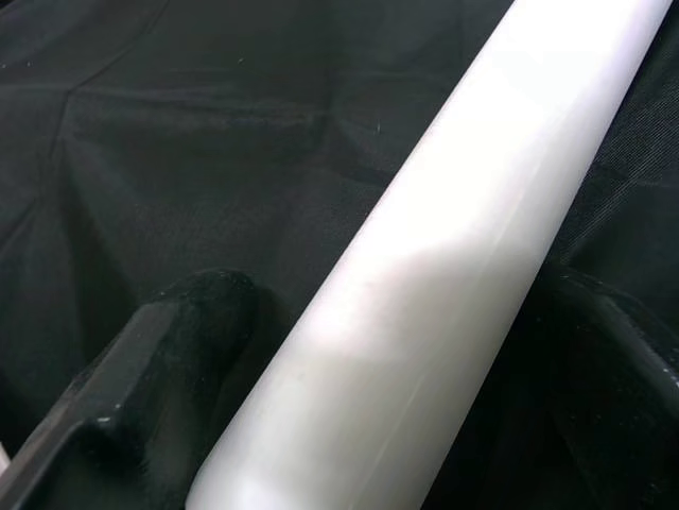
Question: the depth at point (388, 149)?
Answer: ~0.118 m

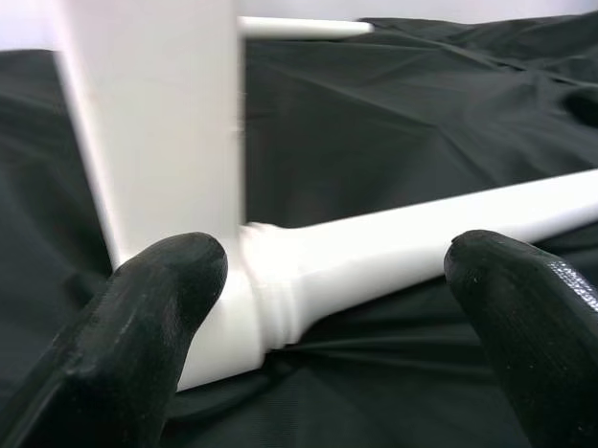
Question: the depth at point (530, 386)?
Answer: ~0.068 m

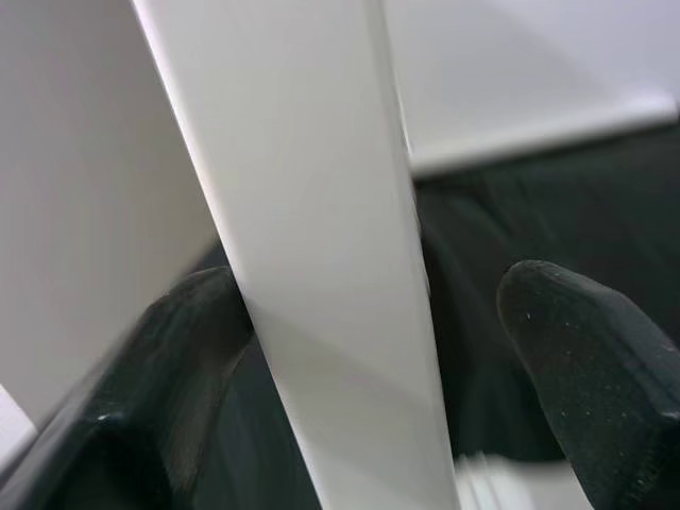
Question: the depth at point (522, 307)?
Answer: ~0.089 m

